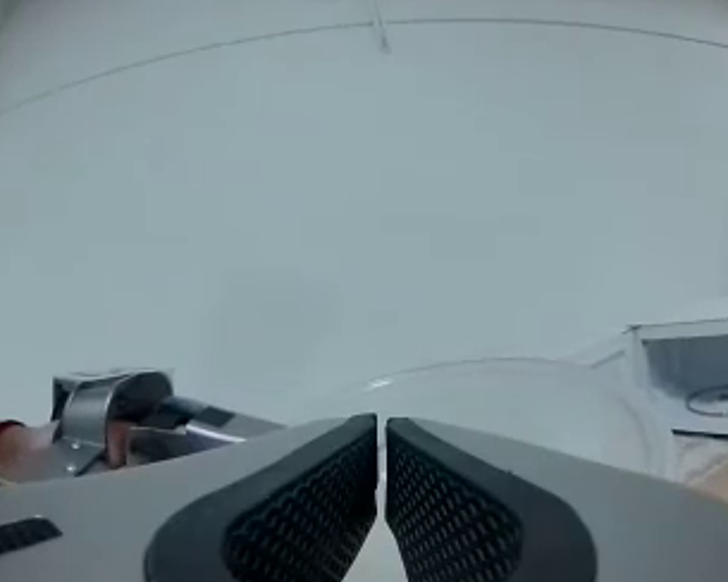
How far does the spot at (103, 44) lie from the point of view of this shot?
about 1026mm
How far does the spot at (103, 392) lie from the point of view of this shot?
about 164mm
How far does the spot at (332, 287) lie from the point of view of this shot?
about 1047mm
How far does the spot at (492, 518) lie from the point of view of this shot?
about 67mm
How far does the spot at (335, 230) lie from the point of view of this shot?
about 1050mm
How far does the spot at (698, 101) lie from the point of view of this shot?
about 1143mm
